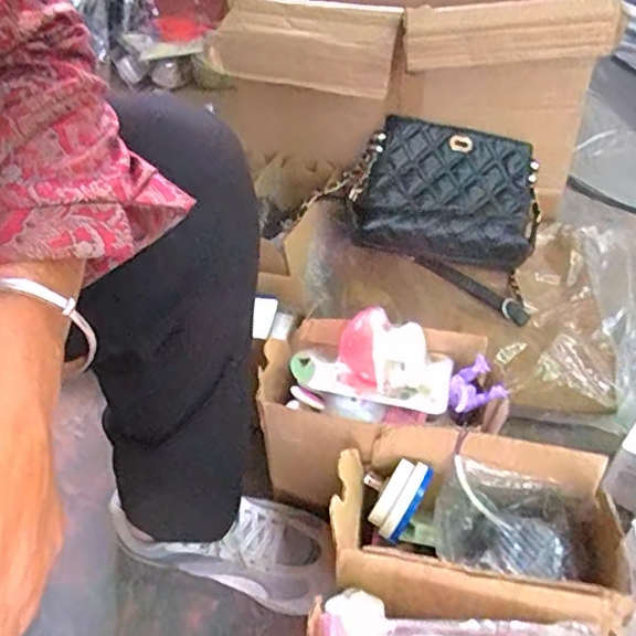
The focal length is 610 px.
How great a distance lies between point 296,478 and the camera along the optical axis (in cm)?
61.2

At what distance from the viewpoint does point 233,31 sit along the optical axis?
726 millimetres

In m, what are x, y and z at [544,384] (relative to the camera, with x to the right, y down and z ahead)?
(0.264, 0.078, 0.714)

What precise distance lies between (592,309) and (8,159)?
2.287ft

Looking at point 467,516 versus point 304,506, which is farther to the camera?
point 304,506

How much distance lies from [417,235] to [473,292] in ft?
0.350

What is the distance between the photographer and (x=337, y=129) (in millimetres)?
805

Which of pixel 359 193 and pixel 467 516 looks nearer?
pixel 467 516

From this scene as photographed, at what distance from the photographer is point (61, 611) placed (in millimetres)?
588

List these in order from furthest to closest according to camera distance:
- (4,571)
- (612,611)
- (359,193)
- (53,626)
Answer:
(359,193) → (53,626) → (612,611) → (4,571)

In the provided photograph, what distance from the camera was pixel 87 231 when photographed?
0.897ft

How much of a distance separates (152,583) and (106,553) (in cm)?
5.5

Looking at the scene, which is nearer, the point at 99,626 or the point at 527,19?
the point at 99,626

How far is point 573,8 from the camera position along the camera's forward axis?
685 millimetres

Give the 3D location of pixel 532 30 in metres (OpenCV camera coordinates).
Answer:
(0.235, -0.314, 0.671)

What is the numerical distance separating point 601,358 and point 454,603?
41.0 centimetres

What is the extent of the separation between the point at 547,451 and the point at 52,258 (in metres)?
0.406

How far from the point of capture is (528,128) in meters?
0.823

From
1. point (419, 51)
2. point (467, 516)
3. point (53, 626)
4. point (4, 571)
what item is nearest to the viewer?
point (4, 571)

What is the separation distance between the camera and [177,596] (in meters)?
0.596

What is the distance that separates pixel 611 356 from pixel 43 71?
673 mm

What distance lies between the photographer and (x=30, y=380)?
24.2 centimetres

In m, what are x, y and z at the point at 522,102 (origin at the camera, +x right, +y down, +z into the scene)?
(0.268, -0.283, 0.805)
